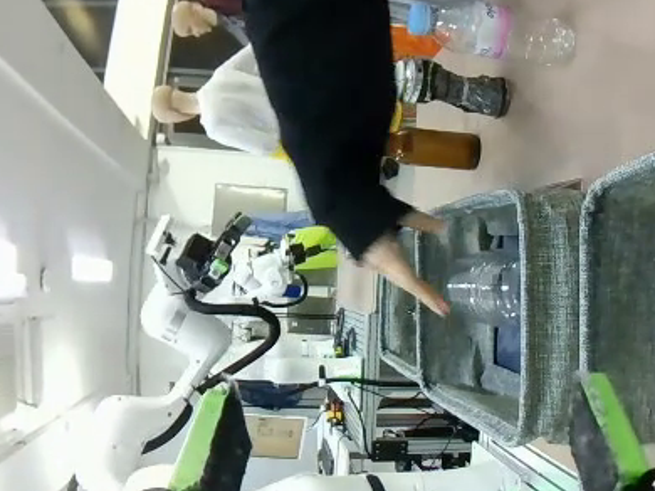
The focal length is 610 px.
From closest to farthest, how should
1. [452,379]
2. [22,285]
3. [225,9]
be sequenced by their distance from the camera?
[452,379] < [225,9] < [22,285]

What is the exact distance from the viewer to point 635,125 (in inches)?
17.89

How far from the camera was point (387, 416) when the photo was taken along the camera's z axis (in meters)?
2.774

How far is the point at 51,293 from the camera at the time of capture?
140.14 inches

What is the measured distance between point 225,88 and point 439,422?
5.761 feet

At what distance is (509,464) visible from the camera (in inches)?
38.48

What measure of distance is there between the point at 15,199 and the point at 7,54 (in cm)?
77.4

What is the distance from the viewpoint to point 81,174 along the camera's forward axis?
4081 millimetres

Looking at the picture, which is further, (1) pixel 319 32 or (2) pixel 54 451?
(2) pixel 54 451

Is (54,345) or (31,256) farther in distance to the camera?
(54,345)

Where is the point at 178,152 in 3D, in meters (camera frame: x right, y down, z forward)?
(-1.524, -0.937, 6.030)

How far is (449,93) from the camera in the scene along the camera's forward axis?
2.391 feet

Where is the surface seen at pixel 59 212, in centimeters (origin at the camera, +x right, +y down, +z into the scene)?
(-174.3, -20.2, 369.1)

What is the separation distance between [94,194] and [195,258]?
3720 mm

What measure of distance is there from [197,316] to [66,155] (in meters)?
3.137

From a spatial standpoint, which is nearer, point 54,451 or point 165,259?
point 165,259

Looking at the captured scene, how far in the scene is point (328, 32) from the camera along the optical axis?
60.9cm

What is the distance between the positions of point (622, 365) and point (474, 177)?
0.526 m

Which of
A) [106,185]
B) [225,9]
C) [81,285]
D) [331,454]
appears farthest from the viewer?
[106,185]

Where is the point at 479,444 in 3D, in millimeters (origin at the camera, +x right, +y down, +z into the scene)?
(290, 391, 1118)

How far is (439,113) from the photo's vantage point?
3.521 ft

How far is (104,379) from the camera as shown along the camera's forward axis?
4.682 m

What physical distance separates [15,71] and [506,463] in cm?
300.1
